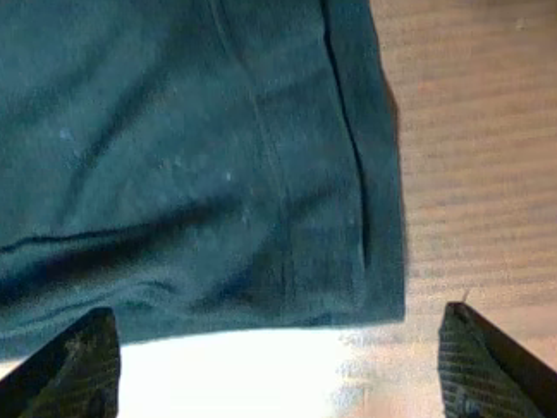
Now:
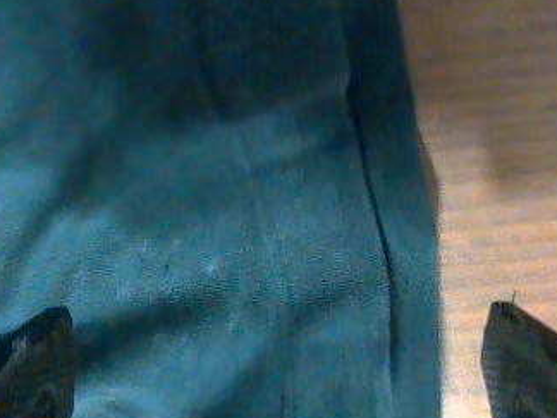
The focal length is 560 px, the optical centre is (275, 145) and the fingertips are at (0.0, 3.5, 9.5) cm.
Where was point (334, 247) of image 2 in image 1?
[319, 156]
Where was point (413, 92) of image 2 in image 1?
[378, 42]
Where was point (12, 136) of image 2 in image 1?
[82, 79]
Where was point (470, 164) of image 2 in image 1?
[421, 95]
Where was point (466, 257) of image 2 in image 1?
[421, 167]
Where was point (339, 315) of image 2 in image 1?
[324, 207]
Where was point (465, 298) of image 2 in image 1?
[420, 200]
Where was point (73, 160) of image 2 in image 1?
[126, 96]
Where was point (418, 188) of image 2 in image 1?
[381, 112]
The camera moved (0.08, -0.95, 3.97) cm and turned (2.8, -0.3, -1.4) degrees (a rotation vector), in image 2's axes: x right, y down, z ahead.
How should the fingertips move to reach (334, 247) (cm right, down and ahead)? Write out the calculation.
Match in image 1: (319, 156)
Lens distortion: small
Corrected for the turn = (319, 156) rotated by (-2.8, 0.3, 1.4) degrees = (321, 185)
Parallax in y = 185 - 247 = -62 px
Pixels from centre = 185 - 145 = 40 px
Depth = (focal length * move down - pixels from centre * move ahead) / parallax = (560 * (-0.95) - 40 * 3.97) / (-62) = (-532 - 158.8) / (-62) = -690.8 / (-62) = 11.1 cm
Right of the camera = (x - centre x) * depth / focal length = (334 - 275) * 11.1 / 560 = 1.2 cm
Down from the camera = (y - centre y) * depth / focal length = (247 - 145) * 11.1 / 560 = 2.0 cm
From the fingertips = (right, down, depth) - fingertips = (1.2, 2.0, 11.1) - (0.0, 3.5, 9.5) = (1.2, -1.5, 1.6) cm
Between the fingers? no
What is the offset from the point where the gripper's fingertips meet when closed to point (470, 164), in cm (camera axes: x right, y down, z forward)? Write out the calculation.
Match in image 1: (421, 95)
Lens distortion: small
Corrected for the turn = (421, 95) rotated by (-2.8, 0.3, 1.4) degrees = (425, 126)
Parallax in x = 425 - 470 = -45 px
Pixels from centre = 425 - 275 = 150 px
Depth = (focal length * move right - pixels from centre * move ahead) / parallax = (560 * 0.08 - 150 * 3.97) / (-45) = (44.8 - 595.5) / (-45) = -550.7 / (-45) = 12.2 cm
Right of the camera = (x - centre x) * depth / focal length = (470 - 275) * 12.2 / 560 = 4.2 cm
Down from the camera = (y - centre y) * depth / focal length = (164 - 145) * 12.2 / 560 = 0.4 cm
From the fingertips = (right, down, depth) - fingertips = (4.2, 0.4, 12.2) - (0.0, 3.5, 9.5) = (4.2, -3.1, 2.7) cm
Between the fingers? no
